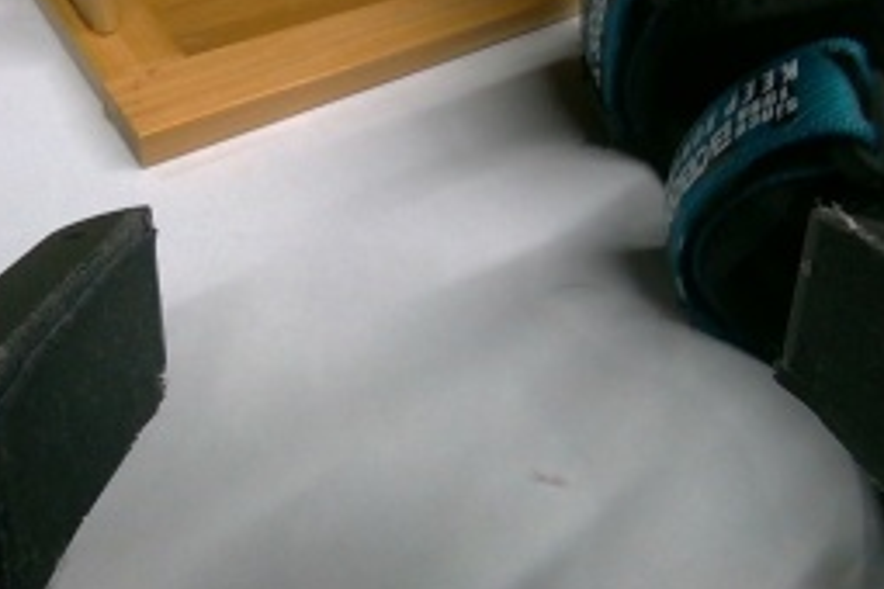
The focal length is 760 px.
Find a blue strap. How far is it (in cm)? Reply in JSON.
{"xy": [795, 109], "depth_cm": 11.2}
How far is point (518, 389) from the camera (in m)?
0.145
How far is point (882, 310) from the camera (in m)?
0.077
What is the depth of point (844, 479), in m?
0.143
